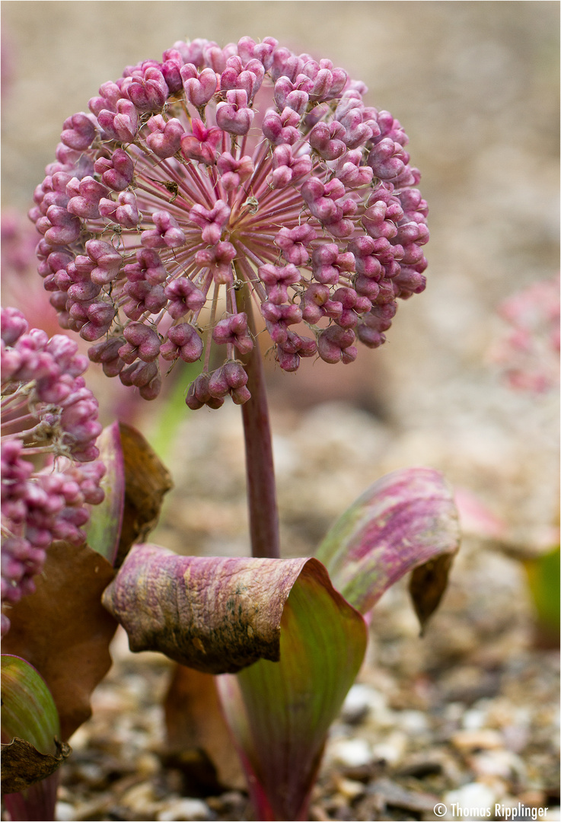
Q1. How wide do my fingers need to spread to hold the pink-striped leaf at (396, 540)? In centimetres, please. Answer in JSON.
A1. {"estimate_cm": 4}

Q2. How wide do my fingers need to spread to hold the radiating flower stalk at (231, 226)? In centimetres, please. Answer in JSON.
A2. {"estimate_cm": 8}

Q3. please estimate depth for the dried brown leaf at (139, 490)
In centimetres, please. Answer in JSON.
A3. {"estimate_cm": 29}

